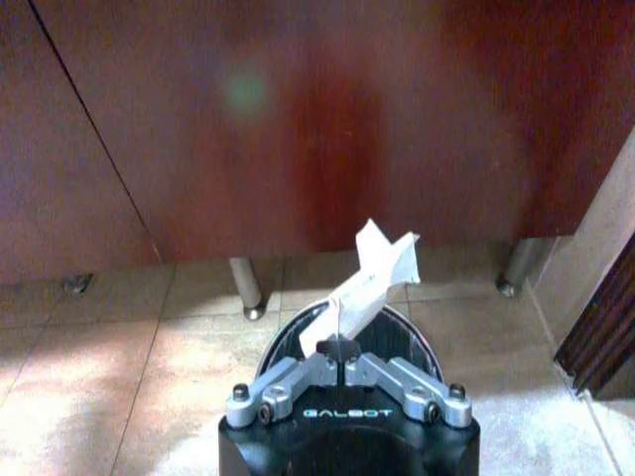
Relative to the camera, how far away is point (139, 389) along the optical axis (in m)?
0.707

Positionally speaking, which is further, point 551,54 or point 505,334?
point 505,334

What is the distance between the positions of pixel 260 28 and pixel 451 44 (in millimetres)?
234

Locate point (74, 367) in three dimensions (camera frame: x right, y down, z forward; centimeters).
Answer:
(-57.3, 21.6, 75.5)

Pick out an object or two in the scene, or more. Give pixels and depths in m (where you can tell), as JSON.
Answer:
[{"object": "packet", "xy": [369, 271]}, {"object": "round black trash bin", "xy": [290, 342], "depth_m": 0.447}]

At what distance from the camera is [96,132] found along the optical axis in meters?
0.468

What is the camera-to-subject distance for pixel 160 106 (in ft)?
1.455

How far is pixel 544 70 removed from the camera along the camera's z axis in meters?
0.411

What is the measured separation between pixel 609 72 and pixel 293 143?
1.379 ft

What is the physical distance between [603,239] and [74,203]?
87.4 cm

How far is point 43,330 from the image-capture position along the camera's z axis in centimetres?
82.6

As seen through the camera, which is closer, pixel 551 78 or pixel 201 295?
pixel 551 78

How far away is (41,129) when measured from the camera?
0.465 m

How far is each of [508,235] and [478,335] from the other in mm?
194

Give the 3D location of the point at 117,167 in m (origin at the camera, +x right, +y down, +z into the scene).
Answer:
(-0.312, -0.090, 0.498)

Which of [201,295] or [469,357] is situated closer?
[469,357]

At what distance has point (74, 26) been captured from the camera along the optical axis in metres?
0.388

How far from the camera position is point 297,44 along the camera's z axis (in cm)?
39.6
